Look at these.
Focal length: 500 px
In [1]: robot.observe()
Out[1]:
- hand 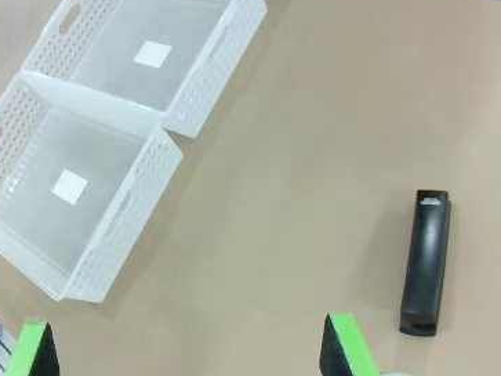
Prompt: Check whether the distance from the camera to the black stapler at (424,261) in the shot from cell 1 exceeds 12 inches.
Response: Yep

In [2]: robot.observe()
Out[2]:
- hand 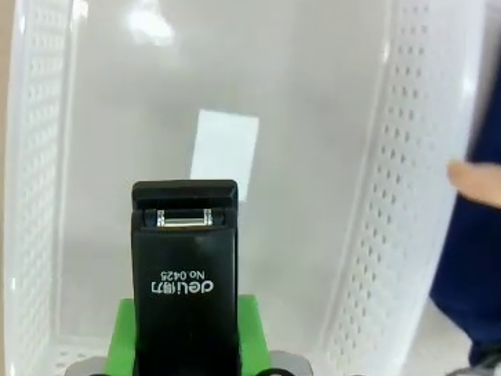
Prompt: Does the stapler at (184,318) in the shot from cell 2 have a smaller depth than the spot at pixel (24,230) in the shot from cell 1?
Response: Yep

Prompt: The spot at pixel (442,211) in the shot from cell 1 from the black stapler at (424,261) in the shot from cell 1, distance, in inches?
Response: 1.8

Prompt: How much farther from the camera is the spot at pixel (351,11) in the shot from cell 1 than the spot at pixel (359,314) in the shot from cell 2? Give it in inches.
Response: 9.7

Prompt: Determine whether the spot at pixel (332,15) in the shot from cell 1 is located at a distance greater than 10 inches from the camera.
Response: Yep

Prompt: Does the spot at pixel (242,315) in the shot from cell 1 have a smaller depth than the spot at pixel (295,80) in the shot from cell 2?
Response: Nope

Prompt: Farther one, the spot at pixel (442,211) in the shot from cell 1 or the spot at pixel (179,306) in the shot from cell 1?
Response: spot at pixel (179,306) in the shot from cell 1

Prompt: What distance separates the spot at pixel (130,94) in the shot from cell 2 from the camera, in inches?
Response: 10.8

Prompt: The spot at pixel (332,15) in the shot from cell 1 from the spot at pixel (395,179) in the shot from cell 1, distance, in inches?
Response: 8.6

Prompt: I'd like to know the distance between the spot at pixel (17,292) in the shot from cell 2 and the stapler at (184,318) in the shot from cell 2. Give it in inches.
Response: 5.7

